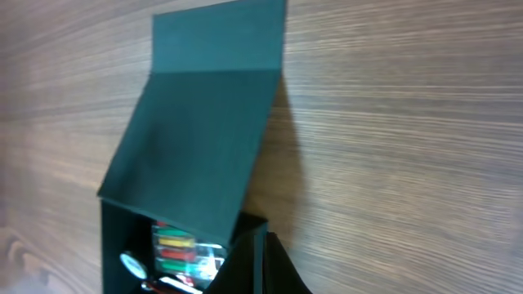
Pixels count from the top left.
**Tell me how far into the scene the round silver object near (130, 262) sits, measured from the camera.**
35.2 centimeters

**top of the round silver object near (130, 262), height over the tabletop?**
5.3 centimeters

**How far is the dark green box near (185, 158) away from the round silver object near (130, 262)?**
18.1 centimeters

